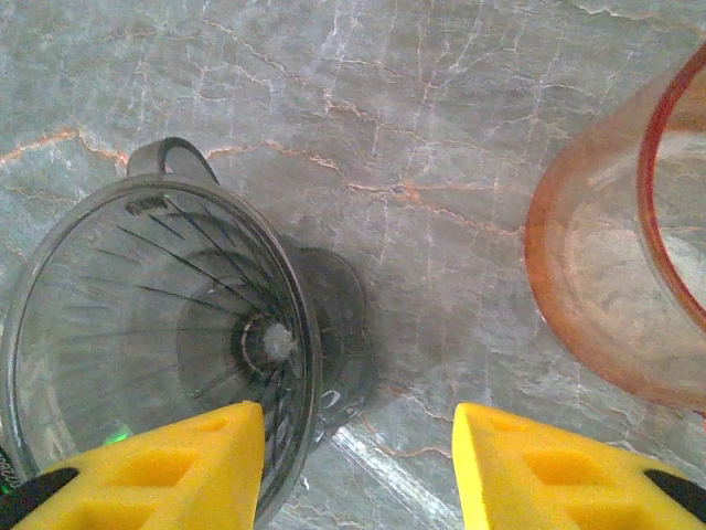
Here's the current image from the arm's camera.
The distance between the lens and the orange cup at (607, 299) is 6.1 inches.
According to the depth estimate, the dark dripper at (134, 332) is 6.2 inches from the camera.
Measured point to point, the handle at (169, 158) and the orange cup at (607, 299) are 6.3 inches apart.
